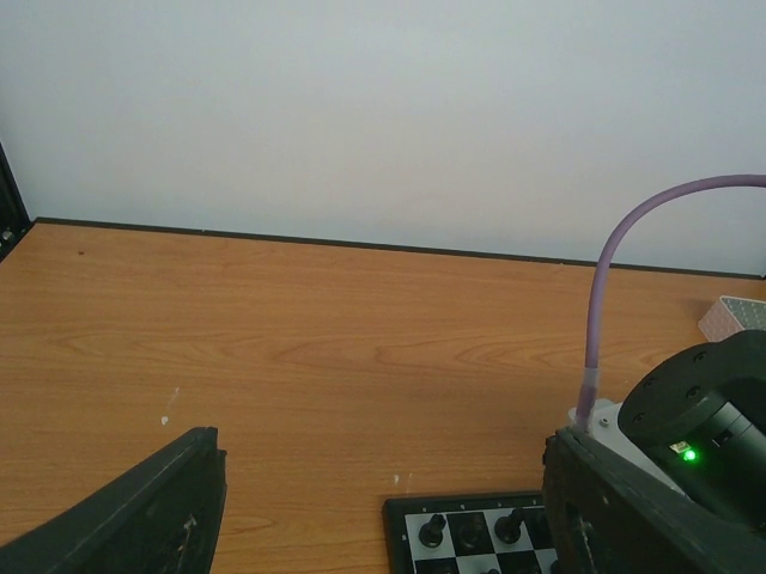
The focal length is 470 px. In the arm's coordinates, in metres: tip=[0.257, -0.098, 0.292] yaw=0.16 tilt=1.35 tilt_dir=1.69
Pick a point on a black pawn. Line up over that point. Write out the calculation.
Black pawn: at (429, 535)
Spot straight below the gripper: below the picture
Error right in the picture ≈ 0.079 m
Error up in the picture ≈ 0.108 m
Picture right, in the arm's axes = (cos(yaw), sin(yaw)) = (cos(0.16), sin(0.16)) = (0.987, 0.159)
Picture up, in the arm's axes = (-sin(yaw), cos(yaw)) = (-0.159, 0.987)
Move = error right × picture right + error up × picture up = 0.079 × (0.987, 0.159) + 0.108 × (-0.159, 0.987) = (0.061, 0.119) m
Target = tip + move = (0.257, -0.098) + (0.061, 0.119) = (0.318, 0.021) m
Length of the move = √(0.061² + 0.119²) = 0.134 m
Lined up to begin with (within 0.02 m)? 0.134 ≥ 0.02, so no
